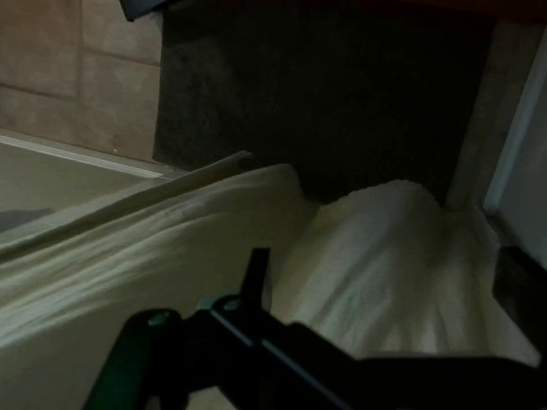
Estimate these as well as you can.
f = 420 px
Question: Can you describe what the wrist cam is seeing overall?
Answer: It's a dim view of pale, draped fabric with folds, with a dark mat on a tiled floor beyond it. Black gripper parts cover much of the bottom of the frame, with a green patch at the lower left.

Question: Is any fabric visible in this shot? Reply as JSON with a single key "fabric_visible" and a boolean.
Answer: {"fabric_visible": true}

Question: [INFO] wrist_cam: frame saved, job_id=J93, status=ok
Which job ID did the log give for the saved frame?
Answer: The log gives the job ID as J93.

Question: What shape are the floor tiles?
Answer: Rectangular, with straight edges

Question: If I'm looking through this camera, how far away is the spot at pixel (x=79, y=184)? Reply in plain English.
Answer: Maybe 107.4 cm.

